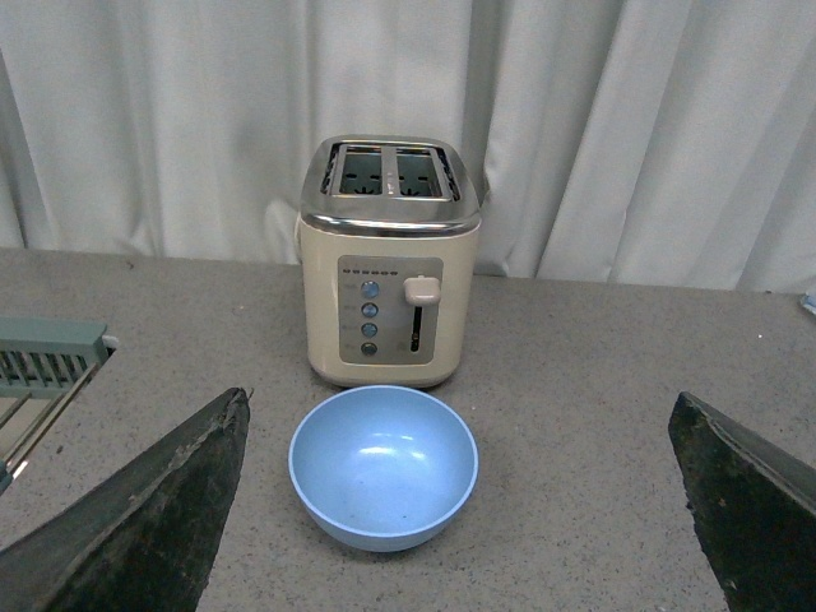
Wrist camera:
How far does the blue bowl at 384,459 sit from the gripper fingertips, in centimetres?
about 33.9 centimetres
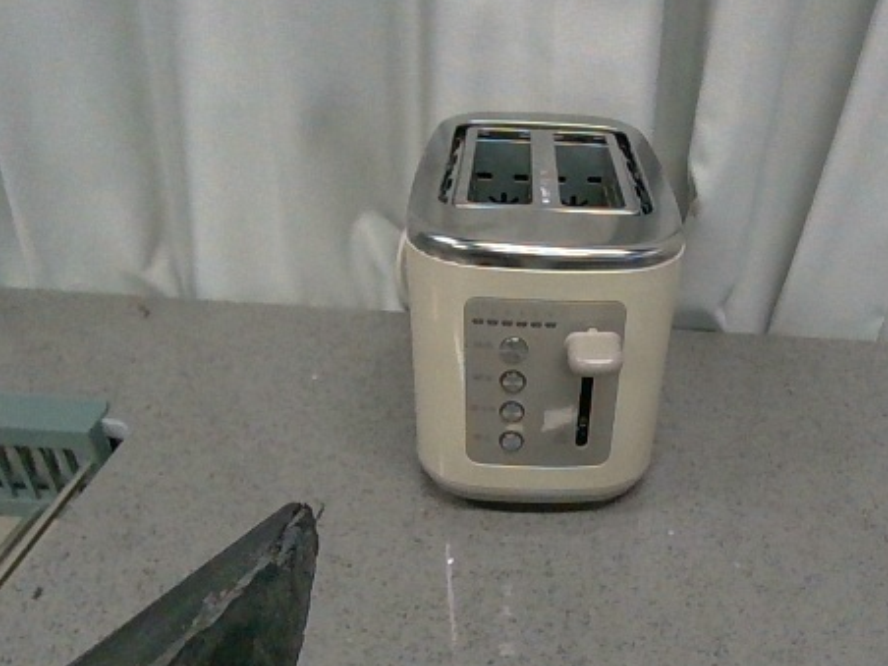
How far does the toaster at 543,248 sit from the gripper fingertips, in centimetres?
about 30.0 centimetres
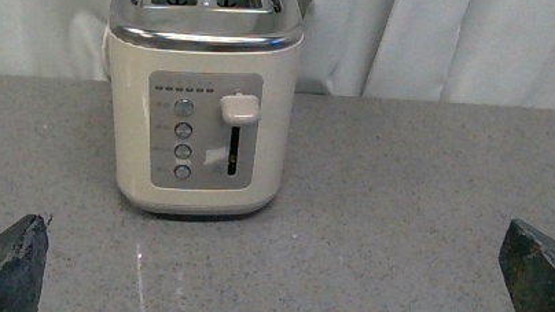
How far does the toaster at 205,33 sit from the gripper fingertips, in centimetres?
about 30.1 centimetres
